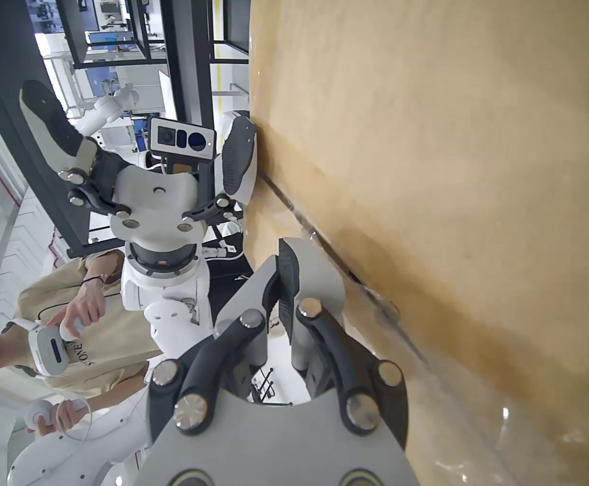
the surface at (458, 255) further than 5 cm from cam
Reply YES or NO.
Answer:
YES.
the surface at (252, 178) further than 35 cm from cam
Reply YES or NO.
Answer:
NO.
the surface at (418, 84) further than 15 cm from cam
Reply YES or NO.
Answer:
NO.
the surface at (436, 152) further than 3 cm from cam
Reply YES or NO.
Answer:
YES.
